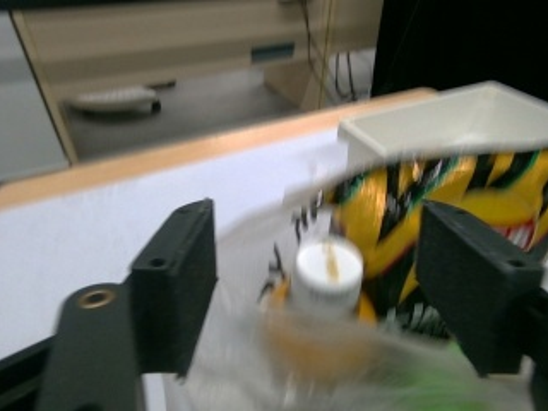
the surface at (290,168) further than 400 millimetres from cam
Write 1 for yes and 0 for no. 1
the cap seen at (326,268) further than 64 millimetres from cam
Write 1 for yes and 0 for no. 1
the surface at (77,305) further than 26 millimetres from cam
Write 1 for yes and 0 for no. 1
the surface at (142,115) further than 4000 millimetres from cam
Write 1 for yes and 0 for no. 0
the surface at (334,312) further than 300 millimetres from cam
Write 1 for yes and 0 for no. 0
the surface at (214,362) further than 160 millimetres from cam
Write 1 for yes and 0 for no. 1
